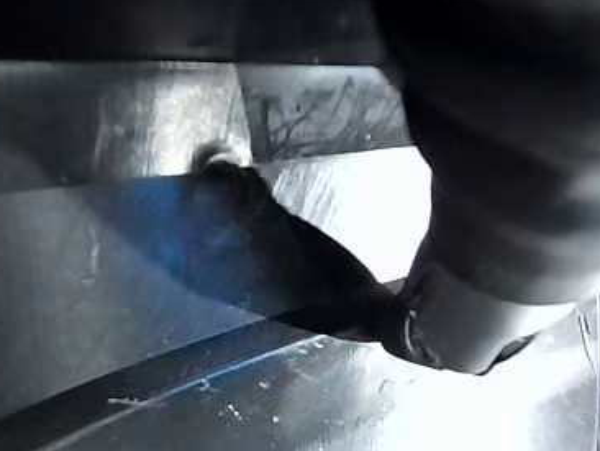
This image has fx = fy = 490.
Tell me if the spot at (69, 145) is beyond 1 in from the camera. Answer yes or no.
yes
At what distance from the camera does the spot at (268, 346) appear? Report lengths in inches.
3
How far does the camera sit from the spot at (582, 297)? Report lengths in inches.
3
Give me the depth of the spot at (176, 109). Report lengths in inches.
3
